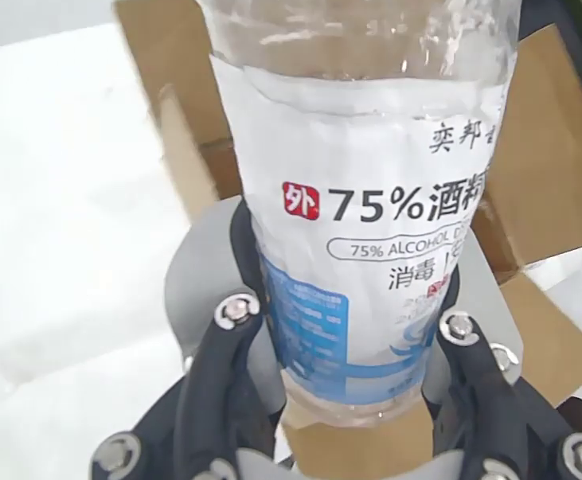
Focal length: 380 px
From the viewpoint of this photo, the spot at pixel (33,64) is 0.492 m away.
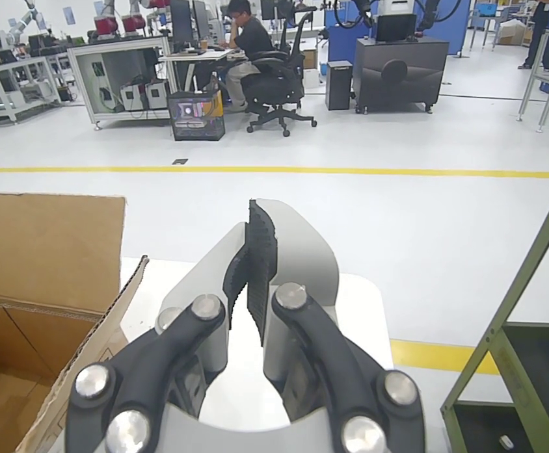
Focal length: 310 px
From the viewpoint of this photo, the spot at pixel (146,238) is 1.684 m away.
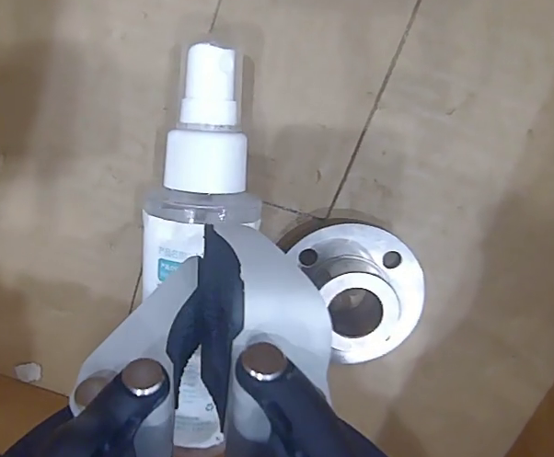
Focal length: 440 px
From the viewpoint of this photo, the spot at pixel (120,396) is 0.077 m away.
